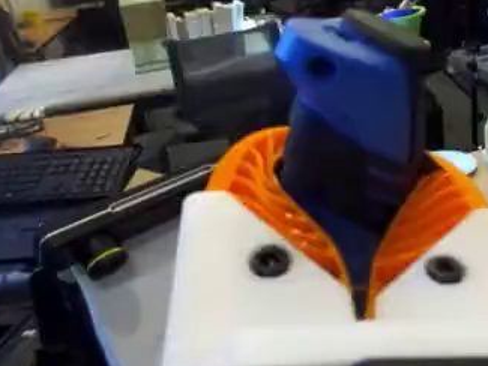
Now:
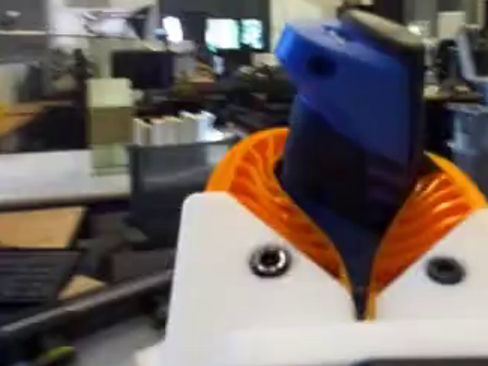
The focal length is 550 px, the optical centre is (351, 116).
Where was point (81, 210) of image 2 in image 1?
[132, 108]
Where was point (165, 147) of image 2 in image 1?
[202, 40]
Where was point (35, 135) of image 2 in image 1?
[76, 39]
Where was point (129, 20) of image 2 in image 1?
out of view
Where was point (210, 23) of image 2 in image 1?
out of view
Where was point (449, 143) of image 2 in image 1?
out of view
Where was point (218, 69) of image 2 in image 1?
out of view
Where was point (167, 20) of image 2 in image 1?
out of view
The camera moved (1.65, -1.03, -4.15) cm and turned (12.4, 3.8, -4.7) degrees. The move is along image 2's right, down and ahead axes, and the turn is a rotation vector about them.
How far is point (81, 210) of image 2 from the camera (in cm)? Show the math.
Same point in image 1: (132, 108)
Lens distortion: small
With the camera's turn undone = (132, 108) rotated by (-12.4, -3.8, 4.7) degrees = (81, 209)
Parallax in y = 209 - 210 = -1 px, too small to triangulate
Depth by eye ≈ 177.8 cm
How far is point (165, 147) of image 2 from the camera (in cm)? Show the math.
Same point in image 1: (202, 40)
Lens distortion: small
With the camera's turn undone = (202, 40) rotated by (-12.4, -3.8, 4.7) degrees = (165, 146)
Parallax in y = 146 - 147 = -1 px, too small to triangulate
Depth by eye ≈ 205.5 cm
